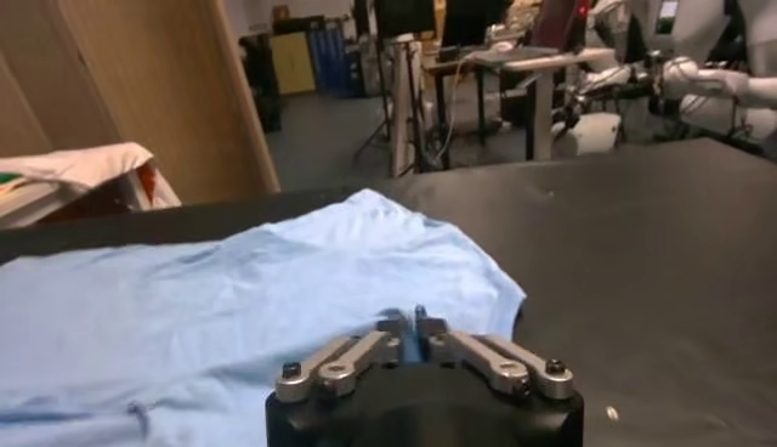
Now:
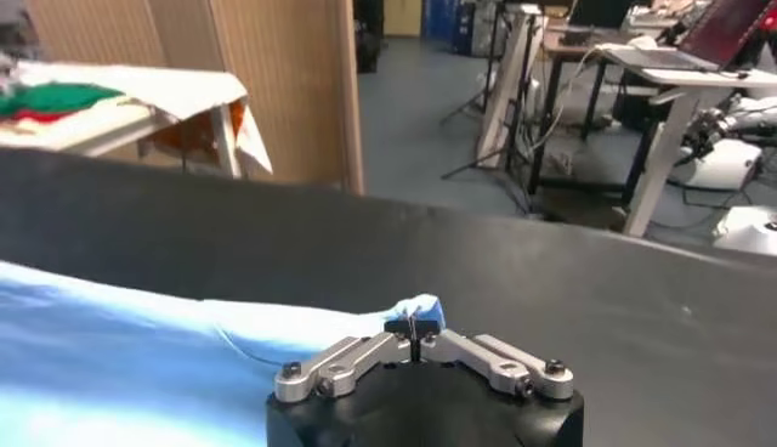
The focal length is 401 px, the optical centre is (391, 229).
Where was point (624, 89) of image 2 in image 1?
[504, 93]
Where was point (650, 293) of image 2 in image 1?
[523, 190]
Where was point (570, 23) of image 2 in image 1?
[441, 46]
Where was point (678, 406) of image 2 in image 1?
[550, 245]
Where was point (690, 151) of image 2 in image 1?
[563, 125]
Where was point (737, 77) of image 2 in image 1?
[574, 53]
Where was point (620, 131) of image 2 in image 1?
[511, 129]
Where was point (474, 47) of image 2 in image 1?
[367, 88]
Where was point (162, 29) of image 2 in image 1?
[47, 123]
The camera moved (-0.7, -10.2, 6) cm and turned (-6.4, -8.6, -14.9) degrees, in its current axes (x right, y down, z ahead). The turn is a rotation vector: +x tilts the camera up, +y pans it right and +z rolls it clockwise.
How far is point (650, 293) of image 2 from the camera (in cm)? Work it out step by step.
Match in image 1: (523, 190)
Lens distortion: small
Corrected for the turn = (523, 190) rotated by (6.4, 8.6, 14.9) degrees = (608, 187)
Shift in y = 187 - 293 = -106 px
Pixels from centre = 187 - 229 = -42 px
Depth = (focal length * move down - pixels from centre * move ahead) / shift = (401 * (-10.2) - (-42) * 6) / (-106) = (-4090.2 - (-252)) / (-106) = -3838.2 / (-106) = 36.2 cm
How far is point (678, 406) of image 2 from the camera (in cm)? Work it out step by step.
Match in image 1: (550, 245)
Lens distortion: small
Corrected for the turn = (550, 245) rotated by (6.4, 8.6, 14.9) degrees = (619, 252)
Shift in y = 252 - 406 = -154 px
Pixels from centre = 252 - 229 = 23 px
Depth = (focal length * move down - pixels from centre * move ahead) / shift = (401 * (-10.2) - 23 * 6) / (-154) = (-4090.2 - 138) / (-154) = -4228.2 / (-154) = 27.5 cm
